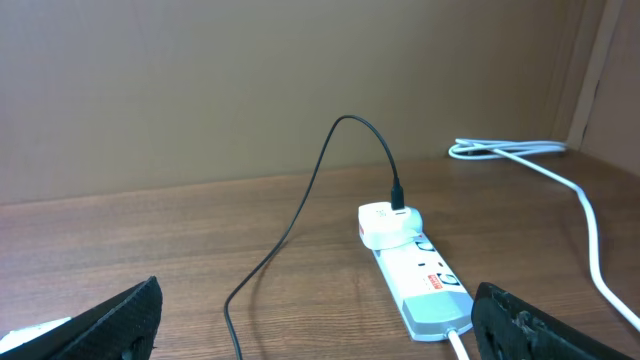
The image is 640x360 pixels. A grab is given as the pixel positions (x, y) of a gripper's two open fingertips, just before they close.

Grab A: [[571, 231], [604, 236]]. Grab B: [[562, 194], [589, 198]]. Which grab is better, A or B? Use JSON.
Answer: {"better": "A", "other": "off_balance"}

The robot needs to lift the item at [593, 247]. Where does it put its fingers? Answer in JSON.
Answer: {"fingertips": [[570, 220], [599, 225]]}

